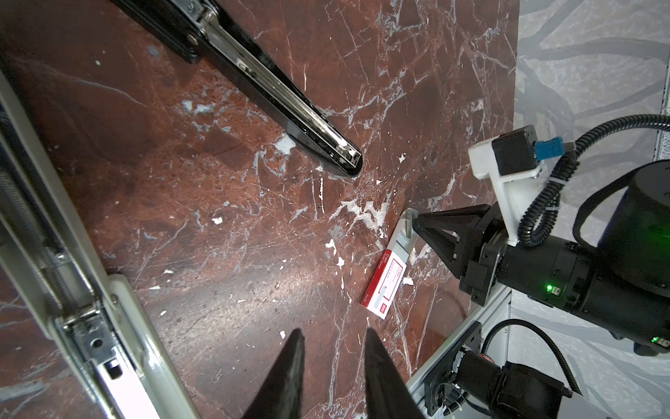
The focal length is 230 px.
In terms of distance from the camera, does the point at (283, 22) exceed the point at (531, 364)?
nope
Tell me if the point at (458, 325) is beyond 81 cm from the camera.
nope
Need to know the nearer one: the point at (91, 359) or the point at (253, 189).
the point at (91, 359)
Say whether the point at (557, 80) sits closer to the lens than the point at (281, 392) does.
nope
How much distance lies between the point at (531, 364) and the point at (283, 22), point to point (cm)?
90.5 cm
